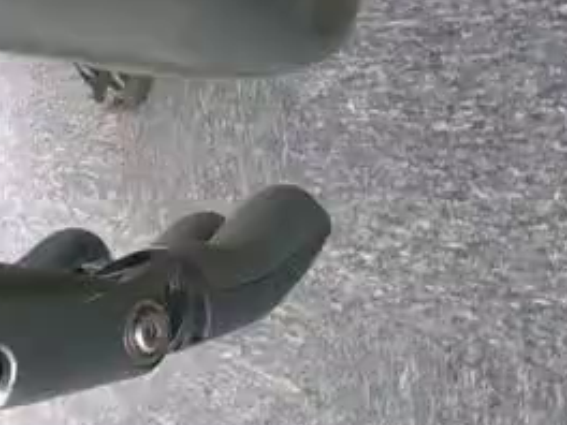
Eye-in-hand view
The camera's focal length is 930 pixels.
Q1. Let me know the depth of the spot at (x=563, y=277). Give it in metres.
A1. 0.852

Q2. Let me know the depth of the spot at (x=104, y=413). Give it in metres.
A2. 1.758

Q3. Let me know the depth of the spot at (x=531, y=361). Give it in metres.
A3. 0.896

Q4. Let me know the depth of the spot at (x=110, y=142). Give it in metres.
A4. 1.563

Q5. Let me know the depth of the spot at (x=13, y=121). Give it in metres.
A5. 1.959

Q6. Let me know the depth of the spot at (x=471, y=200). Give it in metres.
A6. 0.916

